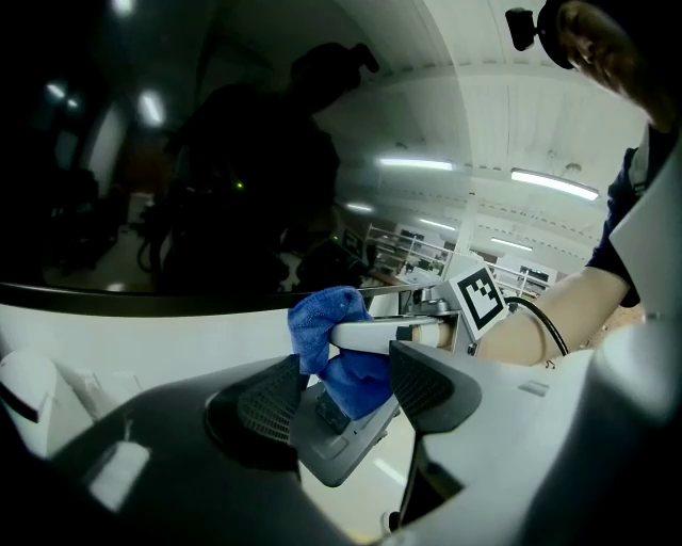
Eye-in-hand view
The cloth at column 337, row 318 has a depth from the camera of 0.144m.
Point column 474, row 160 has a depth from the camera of 1.750m.
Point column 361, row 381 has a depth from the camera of 0.138m.
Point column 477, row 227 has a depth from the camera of 4.027m.
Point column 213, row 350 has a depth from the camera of 0.303m.
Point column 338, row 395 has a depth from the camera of 0.139m.
